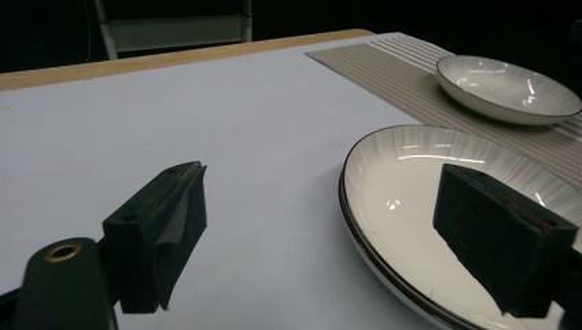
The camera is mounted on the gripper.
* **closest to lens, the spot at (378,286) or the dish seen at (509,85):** the spot at (378,286)
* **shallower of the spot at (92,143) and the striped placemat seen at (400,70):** the spot at (92,143)
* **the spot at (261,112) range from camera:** 33.2 cm
